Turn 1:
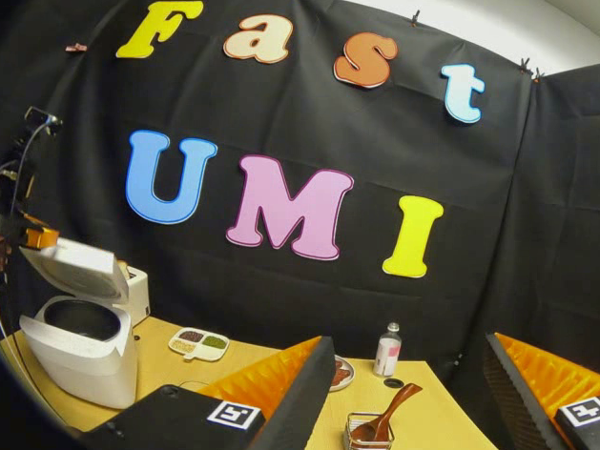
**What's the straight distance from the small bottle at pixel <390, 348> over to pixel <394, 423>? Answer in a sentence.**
The distance is about 24.5 centimeters.

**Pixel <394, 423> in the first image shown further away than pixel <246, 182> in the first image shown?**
No.

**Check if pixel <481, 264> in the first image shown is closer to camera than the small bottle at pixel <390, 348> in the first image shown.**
No.

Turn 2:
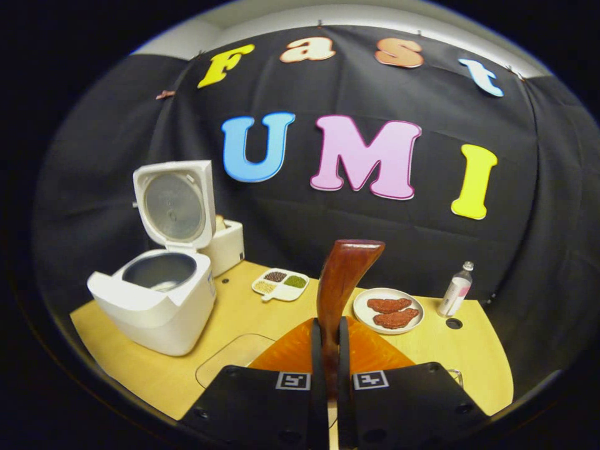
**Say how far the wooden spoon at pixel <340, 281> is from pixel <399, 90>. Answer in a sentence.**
I get 81.1 centimeters.

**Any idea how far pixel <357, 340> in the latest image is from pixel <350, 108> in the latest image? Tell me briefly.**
Roughly 75.4 centimeters in a straight line.

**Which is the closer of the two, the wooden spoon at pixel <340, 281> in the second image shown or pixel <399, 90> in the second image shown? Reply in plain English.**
Closer: the wooden spoon at pixel <340, 281> in the second image shown

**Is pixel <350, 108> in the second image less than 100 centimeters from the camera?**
Yes.

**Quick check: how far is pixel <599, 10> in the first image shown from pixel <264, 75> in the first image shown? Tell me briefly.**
~265.9 centimeters

